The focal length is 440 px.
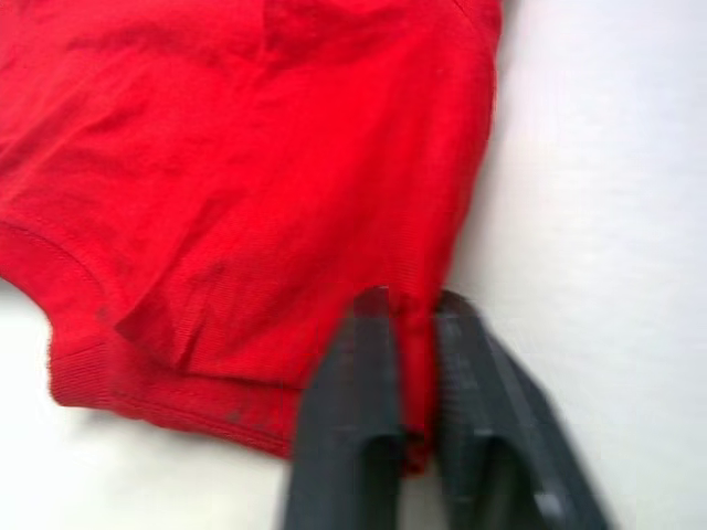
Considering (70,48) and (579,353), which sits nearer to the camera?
(579,353)

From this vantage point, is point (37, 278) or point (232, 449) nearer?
point (232, 449)

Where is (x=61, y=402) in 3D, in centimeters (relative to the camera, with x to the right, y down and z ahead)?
(-7.5, 3.6, 11.2)

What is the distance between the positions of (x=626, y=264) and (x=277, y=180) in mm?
89

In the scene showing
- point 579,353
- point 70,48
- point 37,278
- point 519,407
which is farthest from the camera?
point 70,48

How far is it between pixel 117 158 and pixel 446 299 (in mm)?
133

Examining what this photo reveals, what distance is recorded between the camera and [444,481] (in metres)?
0.068

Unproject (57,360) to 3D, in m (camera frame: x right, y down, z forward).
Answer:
(-0.077, 0.025, 0.113)

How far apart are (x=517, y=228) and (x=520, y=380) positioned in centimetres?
4.9

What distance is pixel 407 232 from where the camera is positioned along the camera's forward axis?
9.5cm

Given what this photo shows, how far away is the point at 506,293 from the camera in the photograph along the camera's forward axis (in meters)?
0.098

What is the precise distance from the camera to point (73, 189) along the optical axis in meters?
0.154

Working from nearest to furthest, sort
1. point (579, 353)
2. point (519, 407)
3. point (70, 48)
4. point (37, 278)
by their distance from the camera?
point (519, 407), point (579, 353), point (37, 278), point (70, 48)

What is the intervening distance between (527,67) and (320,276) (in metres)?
0.087

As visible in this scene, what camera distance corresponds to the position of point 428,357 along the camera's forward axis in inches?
2.89

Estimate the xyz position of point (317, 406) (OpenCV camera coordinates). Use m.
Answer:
(-0.005, 0.021, 0.062)

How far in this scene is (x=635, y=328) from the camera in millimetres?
88

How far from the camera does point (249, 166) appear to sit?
0.432ft

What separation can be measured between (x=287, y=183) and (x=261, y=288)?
0.107 ft

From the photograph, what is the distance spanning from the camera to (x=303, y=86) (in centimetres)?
14.1

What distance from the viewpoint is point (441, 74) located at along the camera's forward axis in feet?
0.372

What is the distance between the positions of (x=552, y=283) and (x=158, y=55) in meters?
0.167

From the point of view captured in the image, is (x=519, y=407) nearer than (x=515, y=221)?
Yes
